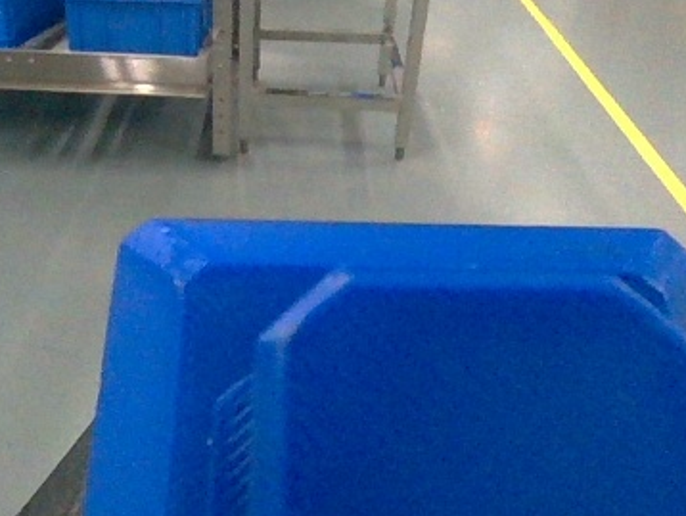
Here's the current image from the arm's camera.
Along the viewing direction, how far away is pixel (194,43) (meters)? 1.922
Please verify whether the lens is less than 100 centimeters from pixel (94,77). No.
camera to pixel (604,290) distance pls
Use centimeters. 6.4
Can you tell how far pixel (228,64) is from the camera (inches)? 81.1
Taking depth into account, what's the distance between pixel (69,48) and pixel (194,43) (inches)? 13.2
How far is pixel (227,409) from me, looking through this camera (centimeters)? 6.4
